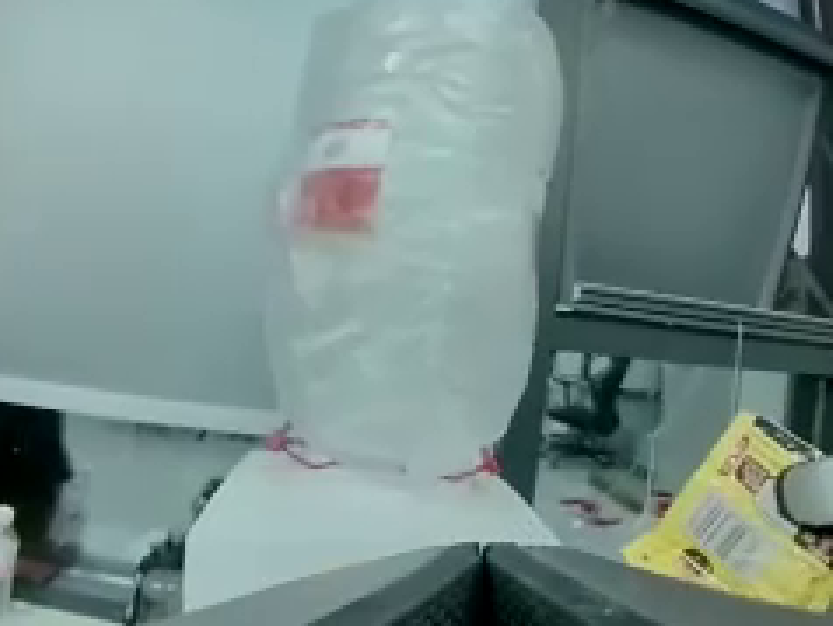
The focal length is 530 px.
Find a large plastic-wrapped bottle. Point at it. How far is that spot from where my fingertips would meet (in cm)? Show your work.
Where the fingertips would meet: pixel (514, 534), depth ~ 11.0 cm
Large plastic-wrapped bottle: pixel (400, 319), depth ~ 41.6 cm
Forward = object depth - fingertip depth = 41.6 - 11.0 = 30.6 cm
Right of the fingertips ~ -7.0 cm
Down from the fingertips ~ -3.1 cm
Straight-line distance = sqrt(forward**2 + right**2 + down**2) = sqrt(30.6**2 + (-7.0)**2 + (-3.1)**2) = 31.5 cm
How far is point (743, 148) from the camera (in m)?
1.36
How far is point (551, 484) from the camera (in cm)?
155.8
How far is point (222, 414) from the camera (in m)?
0.99
